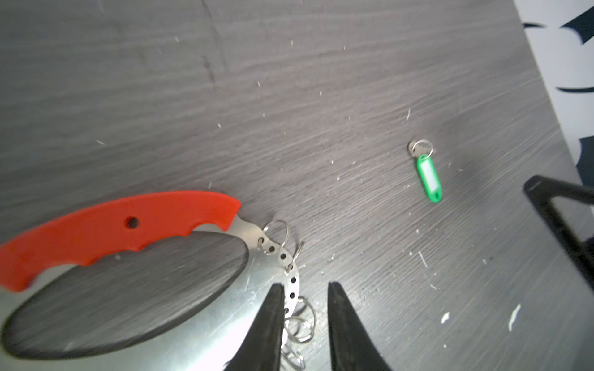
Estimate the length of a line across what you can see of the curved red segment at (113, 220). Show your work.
True size ≈ 2.6 cm
Edge pixels: (108, 202), (122, 250)
Apparent size = √((122 - 108)² + (250 - 202)²) = 50 px
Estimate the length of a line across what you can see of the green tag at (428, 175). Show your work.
True size ≈ 4.9 cm
Edge pixels: (421, 155), (438, 201)
Apparent size = √((438 - 421)² + (201 - 155)²) = 49 px
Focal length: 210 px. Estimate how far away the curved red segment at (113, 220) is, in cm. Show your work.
Distance from the camera = focal length × true size / apparent size = 210 × 2.6 / 50 = 10.9 cm
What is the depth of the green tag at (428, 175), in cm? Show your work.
Distance from the camera = focal length × true size / apparent size = 210 × 4.9 / 49 = 21.0 cm
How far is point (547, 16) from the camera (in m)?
0.367
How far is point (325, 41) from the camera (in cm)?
19.1
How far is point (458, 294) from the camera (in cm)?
20.9
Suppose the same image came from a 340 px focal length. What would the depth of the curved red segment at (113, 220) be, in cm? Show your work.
Distance from the camera = focal length × true size / apparent size = 340 × 2.6 / 50 = 17.7 cm
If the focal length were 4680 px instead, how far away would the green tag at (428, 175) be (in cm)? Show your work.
Distance from the camera = focal length × true size / apparent size = 4680 × 4.9 / 49 = 468.0 cm
